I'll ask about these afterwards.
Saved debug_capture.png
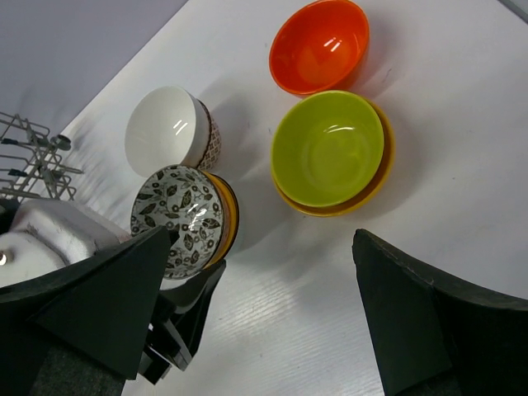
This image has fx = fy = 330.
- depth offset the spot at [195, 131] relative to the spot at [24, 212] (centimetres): 24.0
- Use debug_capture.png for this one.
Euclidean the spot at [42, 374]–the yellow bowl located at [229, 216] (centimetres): 26.2
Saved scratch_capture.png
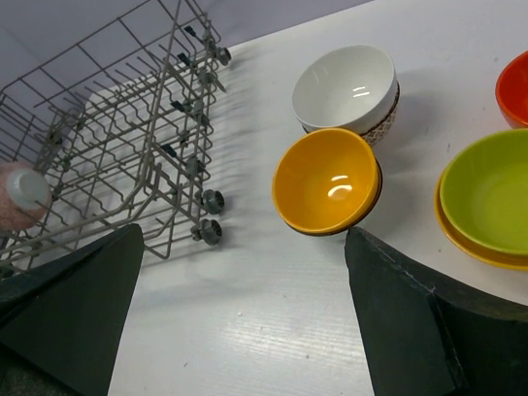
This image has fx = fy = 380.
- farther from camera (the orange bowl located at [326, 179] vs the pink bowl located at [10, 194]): pink bowl
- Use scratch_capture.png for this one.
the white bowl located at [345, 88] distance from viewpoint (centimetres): 45.3
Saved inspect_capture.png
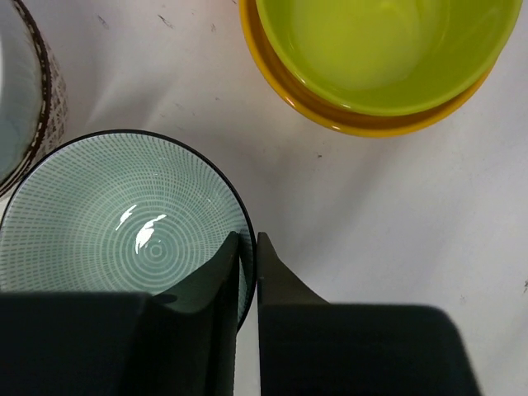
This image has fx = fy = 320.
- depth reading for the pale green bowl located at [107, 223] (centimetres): 16.4
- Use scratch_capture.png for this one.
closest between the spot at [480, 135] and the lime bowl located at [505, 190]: lime bowl located at [505, 190]
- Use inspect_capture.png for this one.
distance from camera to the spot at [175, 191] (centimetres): 16.1
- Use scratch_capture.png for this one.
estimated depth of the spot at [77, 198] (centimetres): 70.8
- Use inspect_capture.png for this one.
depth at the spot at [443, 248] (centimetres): 19.8
